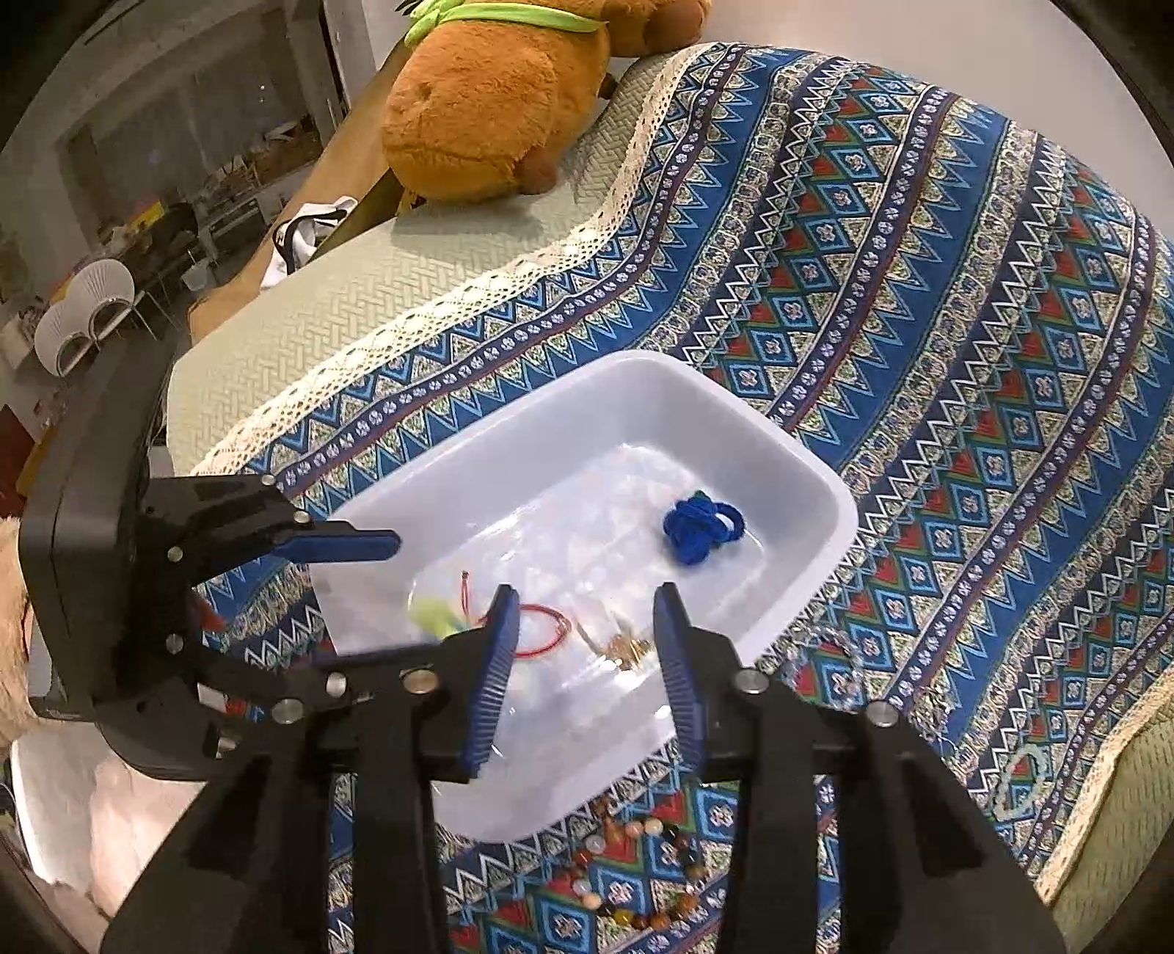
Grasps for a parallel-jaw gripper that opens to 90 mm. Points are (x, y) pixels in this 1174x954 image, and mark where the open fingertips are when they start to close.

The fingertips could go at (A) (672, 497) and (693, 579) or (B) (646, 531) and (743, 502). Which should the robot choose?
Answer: A

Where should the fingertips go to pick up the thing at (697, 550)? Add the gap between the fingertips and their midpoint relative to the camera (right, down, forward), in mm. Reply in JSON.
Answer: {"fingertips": [[646, 501], [752, 569]], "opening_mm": 88, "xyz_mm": [78, 32, 296]}

